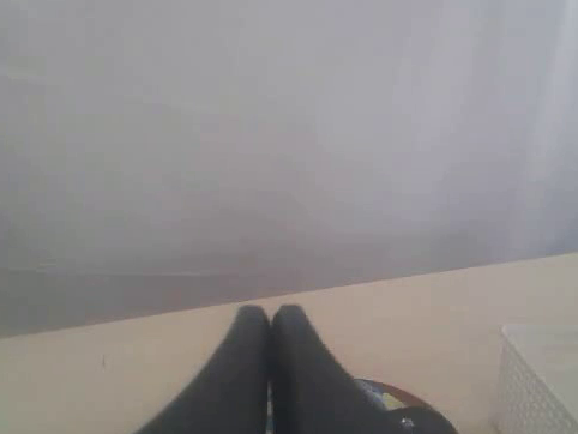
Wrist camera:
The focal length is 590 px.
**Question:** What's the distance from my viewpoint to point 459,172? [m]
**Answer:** 0.956 meters.

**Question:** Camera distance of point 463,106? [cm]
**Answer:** 90.4 centimeters.

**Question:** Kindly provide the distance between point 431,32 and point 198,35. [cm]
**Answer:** 33.4 centimeters.

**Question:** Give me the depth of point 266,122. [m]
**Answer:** 0.791 meters.

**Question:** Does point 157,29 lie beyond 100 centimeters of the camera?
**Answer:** No.

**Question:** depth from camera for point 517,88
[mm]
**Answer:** 930 millimeters.

